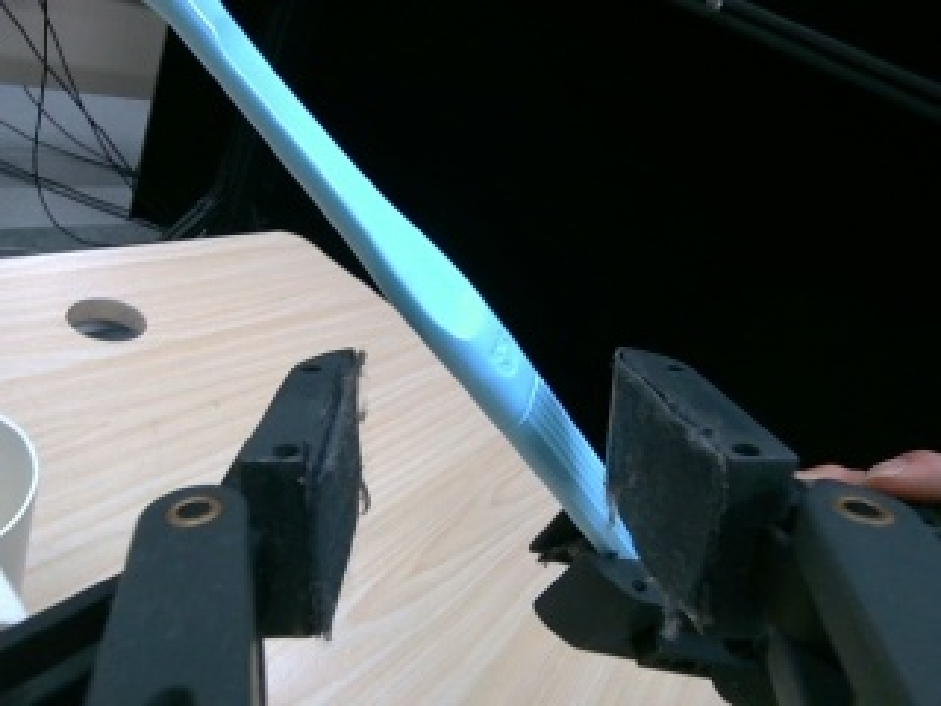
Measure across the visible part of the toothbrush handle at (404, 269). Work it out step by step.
True size ~ 1.1 cm
Endpoints: (380, 290), (434, 244)
Apparent size = sqrt((434 - 380)**2 + (290 - 244)**2) = 71 px
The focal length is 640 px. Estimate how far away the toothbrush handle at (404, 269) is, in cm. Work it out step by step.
Depth = focal length * true size / apparent size = 640 * 1.1 / 71 = 9.9 cm
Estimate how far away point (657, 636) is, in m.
0.127
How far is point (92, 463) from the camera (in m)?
0.332
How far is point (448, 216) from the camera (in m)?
1.139
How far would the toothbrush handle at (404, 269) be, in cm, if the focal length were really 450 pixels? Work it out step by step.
Depth = focal length * true size / apparent size = 450 * 1.1 / 71 = 7.0 cm
